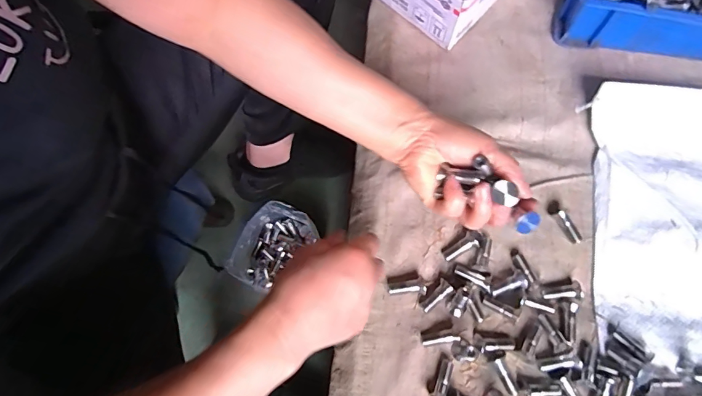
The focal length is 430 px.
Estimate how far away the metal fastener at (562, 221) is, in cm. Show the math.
Endpoints: (549, 201), (580, 242)
Physical size ≈ 5.1 cm
Size in pixels = sqrt((580 - 549)^2 + (242 - 201)^2) = 51 px
Depth = focal length * physical size / size in pixels = 430 * 5.1 / 51 = 43.0 cm
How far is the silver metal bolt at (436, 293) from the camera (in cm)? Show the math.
Endpoints: (423, 310), (450, 283)
Physical size ≈ 3.6 cm
Size in pixels = sqrt((450 - 423)^2 + (310 - 283)^2) = 38 px
Depth = focal length * physical size / size in pixels = 430 * 3.6 / 38 = 40.7 cm
